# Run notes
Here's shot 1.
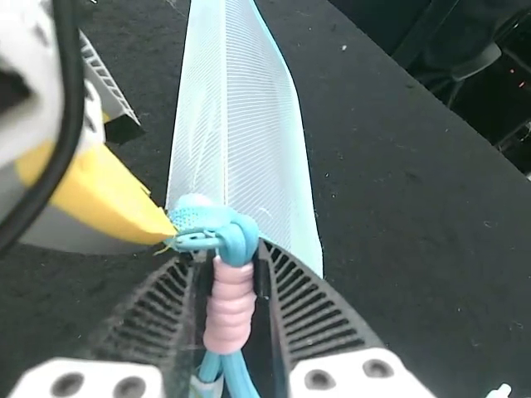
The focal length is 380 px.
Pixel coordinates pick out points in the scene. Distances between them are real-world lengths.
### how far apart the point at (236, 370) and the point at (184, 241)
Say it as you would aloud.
Five centimetres

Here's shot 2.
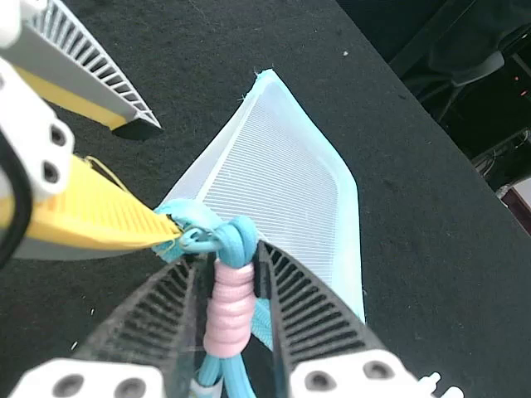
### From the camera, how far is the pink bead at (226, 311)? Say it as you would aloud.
Twelve centimetres

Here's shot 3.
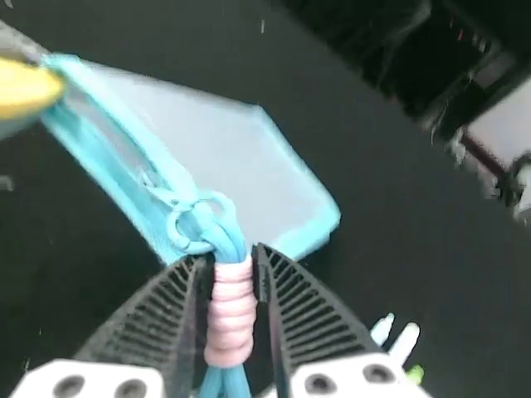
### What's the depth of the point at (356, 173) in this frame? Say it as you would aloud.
Thirty-six centimetres

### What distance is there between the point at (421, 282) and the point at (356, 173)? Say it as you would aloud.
Eleven centimetres

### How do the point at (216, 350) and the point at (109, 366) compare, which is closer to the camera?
The point at (109, 366)

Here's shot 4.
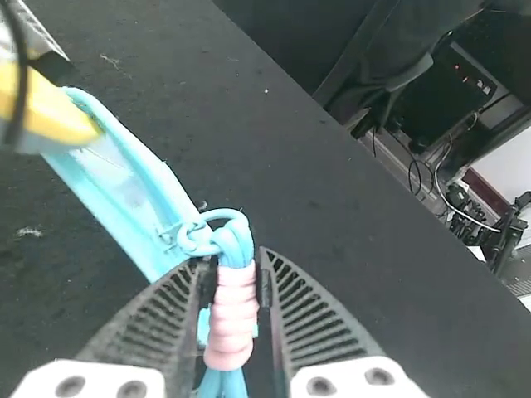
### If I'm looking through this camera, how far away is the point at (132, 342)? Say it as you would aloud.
Eight centimetres

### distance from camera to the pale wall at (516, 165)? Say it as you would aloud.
One hundred forty-seven centimetres

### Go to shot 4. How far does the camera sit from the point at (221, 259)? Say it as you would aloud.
Twelve centimetres

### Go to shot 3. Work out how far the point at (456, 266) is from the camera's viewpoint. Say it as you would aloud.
Thirty-four centimetres

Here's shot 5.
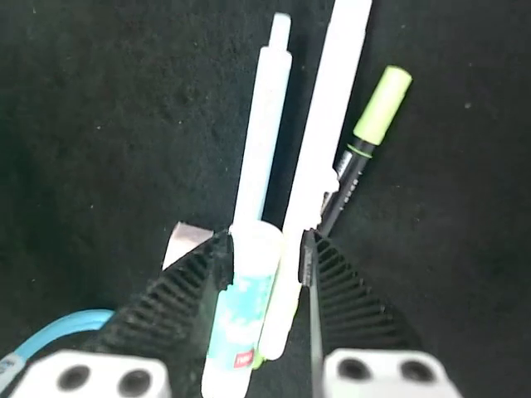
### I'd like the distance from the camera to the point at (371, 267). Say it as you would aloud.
Sixteen centimetres

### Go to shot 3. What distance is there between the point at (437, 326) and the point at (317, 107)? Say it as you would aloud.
Twenty-three centimetres

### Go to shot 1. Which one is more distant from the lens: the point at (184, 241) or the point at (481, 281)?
The point at (481, 281)

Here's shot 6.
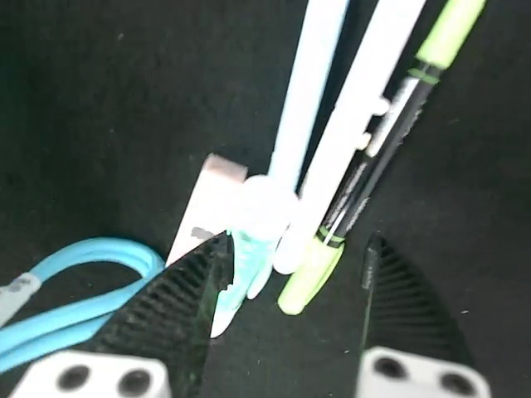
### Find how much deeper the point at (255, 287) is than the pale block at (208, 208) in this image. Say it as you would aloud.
Two centimetres

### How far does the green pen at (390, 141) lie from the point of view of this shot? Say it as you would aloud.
Thirteen centimetres

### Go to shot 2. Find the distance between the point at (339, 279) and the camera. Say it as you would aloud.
Twenty-nine centimetres

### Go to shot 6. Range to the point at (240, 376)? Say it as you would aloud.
Twenty-one centimetres

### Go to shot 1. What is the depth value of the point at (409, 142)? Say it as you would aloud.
Thirty-four centimetres

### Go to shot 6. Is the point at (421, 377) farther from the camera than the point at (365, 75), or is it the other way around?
The point at (365, 75)

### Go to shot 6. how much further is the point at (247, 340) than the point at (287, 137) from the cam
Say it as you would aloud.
Six centimetres

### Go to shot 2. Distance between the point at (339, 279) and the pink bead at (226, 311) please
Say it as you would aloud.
Eighteen centimetres

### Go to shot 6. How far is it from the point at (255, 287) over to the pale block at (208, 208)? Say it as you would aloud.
Five centimetres

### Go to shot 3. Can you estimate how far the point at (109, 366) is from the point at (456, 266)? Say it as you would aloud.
Thirty-four centimetres

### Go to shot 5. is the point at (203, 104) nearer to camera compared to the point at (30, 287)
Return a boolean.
True

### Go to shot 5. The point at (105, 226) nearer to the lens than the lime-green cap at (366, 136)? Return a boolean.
False

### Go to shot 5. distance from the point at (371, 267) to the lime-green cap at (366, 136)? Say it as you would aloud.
Six centimetres

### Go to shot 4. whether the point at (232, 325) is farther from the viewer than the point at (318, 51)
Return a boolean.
False

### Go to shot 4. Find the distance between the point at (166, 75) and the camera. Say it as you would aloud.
Forty-three centimetres

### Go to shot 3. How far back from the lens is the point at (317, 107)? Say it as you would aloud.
Thirty-eight centimetres

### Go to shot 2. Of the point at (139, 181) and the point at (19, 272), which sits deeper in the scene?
The point at (139, 181)

